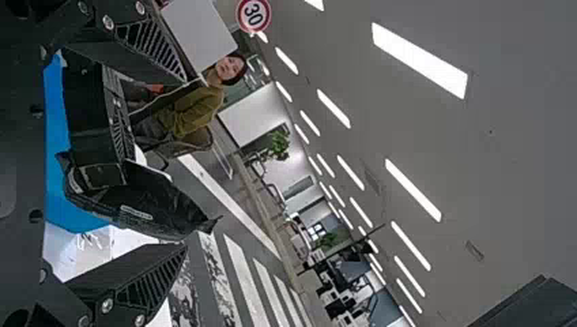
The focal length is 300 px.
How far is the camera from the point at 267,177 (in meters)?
8.08

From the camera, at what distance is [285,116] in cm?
806.8

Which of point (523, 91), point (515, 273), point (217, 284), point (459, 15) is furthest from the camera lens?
point (515, 273)

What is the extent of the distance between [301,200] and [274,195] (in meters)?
1.01

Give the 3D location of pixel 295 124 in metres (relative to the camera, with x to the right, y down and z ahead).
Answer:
(0.079, -1.046, 8.269)

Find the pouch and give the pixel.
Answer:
(146, 205)

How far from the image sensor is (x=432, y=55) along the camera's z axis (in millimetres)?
2601

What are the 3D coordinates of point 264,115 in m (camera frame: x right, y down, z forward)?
(-0.745, -1.231, 7.751)

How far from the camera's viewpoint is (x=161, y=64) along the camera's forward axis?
18.8cm

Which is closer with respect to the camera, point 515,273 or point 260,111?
point 515,273

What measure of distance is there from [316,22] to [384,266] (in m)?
7.07

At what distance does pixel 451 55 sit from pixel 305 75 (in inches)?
175.02

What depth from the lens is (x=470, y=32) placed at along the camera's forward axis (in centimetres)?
220.5

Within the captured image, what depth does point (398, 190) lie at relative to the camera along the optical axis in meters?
5.36

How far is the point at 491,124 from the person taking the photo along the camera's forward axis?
245.7 centimetres

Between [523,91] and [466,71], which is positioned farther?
[466,71]

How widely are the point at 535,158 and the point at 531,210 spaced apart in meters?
0.59

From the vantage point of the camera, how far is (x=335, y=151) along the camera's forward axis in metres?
7.74
